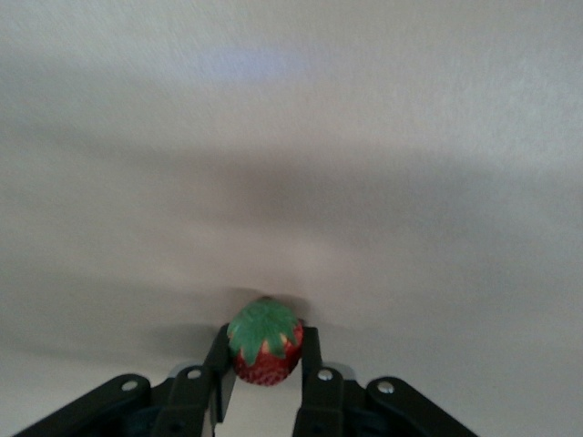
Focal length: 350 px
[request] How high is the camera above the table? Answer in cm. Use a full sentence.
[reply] The lens's height over the table is 13.6 cm.
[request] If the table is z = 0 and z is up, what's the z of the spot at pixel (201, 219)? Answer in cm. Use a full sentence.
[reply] The spot at pixel (201, 219) is 0.0 cm above the table.
